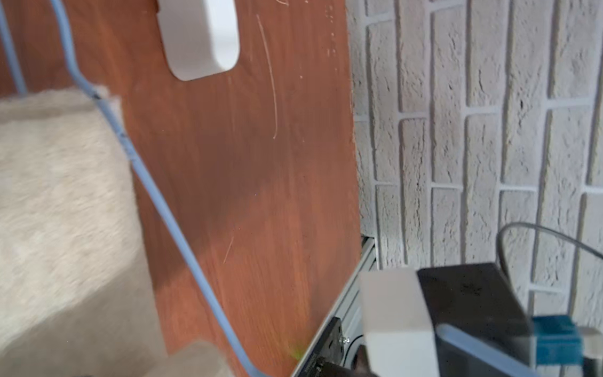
Q: the depth at the spot at x=319, y=61?
A: 475 millimetres
Q: the depth at the spot at x=4, y=179?
A: 116 millimetres
Q: the depth at the spot at x=327, y=290?
A: 532 millimetres
Q: the depth at the spot at x=14, y=9?
A: 149 millimetres
Q: the depth at the spot at x=381, y=296?
A: 141 millimetres
Q: the depth at the spot at x=584, y=5?
A: 511 millimetres
Q: depth from camera for the spot at x=404, y=84
A: 620 millimetres
